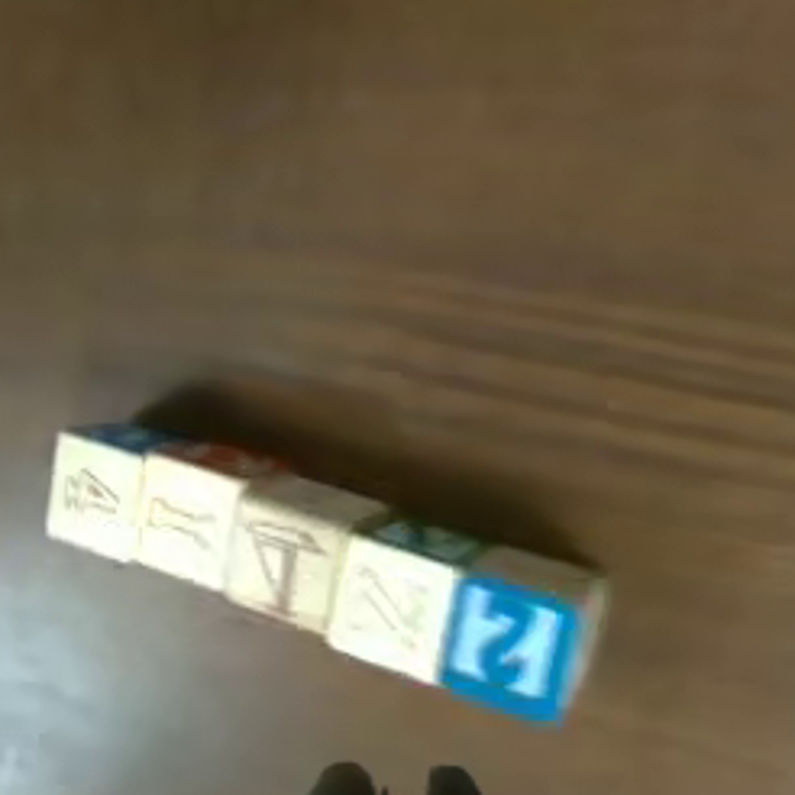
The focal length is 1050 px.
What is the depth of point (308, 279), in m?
0.287
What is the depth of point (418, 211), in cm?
27.3
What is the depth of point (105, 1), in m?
0.305
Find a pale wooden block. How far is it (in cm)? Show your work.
Pixel: (295, 518)
Opposite edges: (272, 616), (320, 485)
Apparent size = sqrt((320 - 272)**2 + (616 - 485)**2) = 140 px
Physical size ~ 3.5 cm
Depth = focal length * physical size / apparent size = 1050 * 3.5 / 140 = 26.2 cm
